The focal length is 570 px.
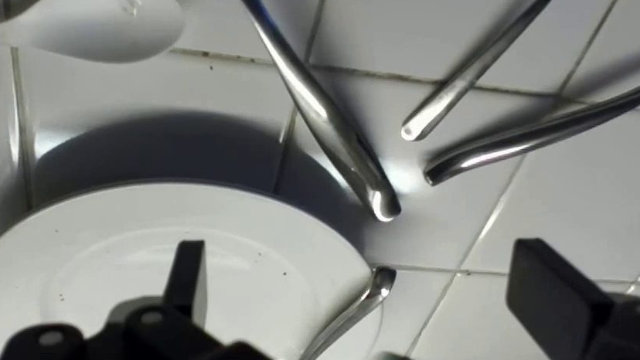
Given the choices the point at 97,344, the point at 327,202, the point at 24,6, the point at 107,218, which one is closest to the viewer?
the point at 97,344

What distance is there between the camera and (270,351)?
0.33 metres

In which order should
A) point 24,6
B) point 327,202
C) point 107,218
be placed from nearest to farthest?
point 24,6, point 107,218, point 327,202

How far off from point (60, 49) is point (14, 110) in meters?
0.04

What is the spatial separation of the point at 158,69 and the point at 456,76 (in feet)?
0.39

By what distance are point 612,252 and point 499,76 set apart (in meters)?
0.14

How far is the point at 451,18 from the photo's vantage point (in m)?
0.22

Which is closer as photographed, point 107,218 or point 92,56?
point 92,56

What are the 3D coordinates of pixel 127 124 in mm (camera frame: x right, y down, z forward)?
(-80, -23, 230)

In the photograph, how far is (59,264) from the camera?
25.7 cm

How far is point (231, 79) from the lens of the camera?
0.734ft

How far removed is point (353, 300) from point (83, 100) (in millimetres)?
167

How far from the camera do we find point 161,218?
0.25 m

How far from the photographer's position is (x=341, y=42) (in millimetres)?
221

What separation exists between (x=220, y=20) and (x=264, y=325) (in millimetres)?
179

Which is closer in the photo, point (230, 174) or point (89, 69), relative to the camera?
point (89, 69)

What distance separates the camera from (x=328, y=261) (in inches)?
10.78

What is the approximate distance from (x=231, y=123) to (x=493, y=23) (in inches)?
4.30

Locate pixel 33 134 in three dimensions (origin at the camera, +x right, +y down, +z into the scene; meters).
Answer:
(-0.120, -0.019, 0.226)

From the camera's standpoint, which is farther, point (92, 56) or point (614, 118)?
point (614, 118)

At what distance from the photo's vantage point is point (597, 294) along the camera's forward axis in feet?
0.44

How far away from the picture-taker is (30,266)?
249 millimetres

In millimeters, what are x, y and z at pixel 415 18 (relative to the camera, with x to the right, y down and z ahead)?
(35, -61, 219)
